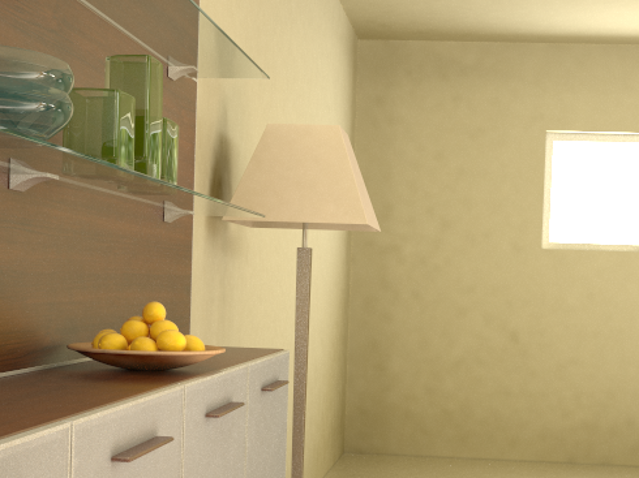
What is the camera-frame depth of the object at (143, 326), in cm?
249.4
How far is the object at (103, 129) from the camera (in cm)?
225.1
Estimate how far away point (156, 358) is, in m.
2.49
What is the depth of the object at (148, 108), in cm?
242.8
